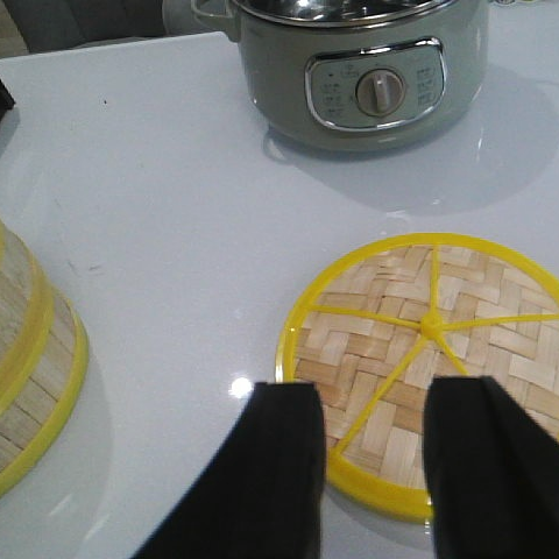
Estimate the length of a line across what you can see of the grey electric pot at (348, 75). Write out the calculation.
Actual span ≈ 22.4 cm
Opposite edges: (246, 75), (483, 75)
Apparent span = 483 − 246 = 237 px
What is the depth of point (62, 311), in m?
0.42
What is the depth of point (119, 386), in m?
0.42
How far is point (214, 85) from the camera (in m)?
0.67
